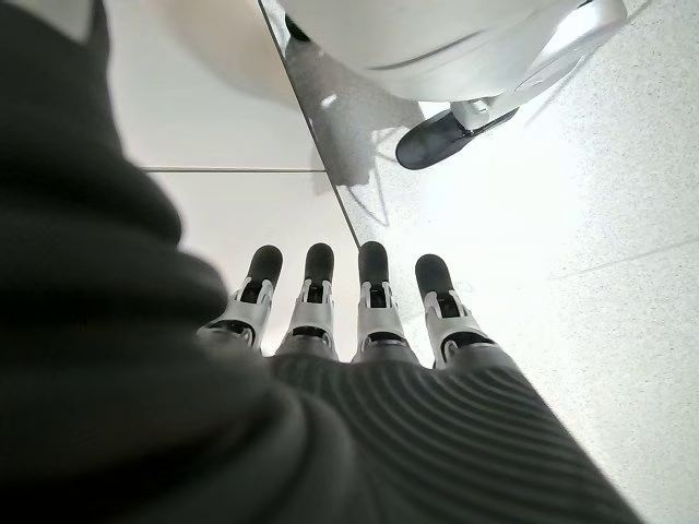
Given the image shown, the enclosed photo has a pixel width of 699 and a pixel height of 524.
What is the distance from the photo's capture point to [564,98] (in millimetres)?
521

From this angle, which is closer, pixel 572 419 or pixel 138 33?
pixel 138 33

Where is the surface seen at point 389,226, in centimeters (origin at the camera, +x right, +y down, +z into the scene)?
(10.6, -2.5, 58.6)

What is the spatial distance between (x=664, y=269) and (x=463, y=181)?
308mm

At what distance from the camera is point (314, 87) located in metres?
0.591

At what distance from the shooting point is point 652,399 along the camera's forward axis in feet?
1.789

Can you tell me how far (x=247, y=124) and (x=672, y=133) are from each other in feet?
1.898

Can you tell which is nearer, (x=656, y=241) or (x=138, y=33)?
(x=138, y=33)

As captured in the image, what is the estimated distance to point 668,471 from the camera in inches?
21.60

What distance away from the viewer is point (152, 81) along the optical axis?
236 millimetres

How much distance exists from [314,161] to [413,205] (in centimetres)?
18.6

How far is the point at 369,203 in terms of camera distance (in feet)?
1.931

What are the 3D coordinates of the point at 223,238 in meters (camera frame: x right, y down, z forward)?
(-0.075, -0.002, 0.250)

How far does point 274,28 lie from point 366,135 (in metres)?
0.206

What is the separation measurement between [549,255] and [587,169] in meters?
0.135

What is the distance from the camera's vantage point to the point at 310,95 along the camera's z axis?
593 millimetres

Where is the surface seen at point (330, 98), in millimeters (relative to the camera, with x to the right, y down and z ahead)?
(5, -242, 590)

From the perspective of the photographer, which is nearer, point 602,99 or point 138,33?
point 138,33

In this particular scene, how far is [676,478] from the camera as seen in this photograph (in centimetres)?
54.7

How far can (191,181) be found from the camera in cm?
24.1

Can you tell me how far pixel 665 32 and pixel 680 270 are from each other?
0.334 m
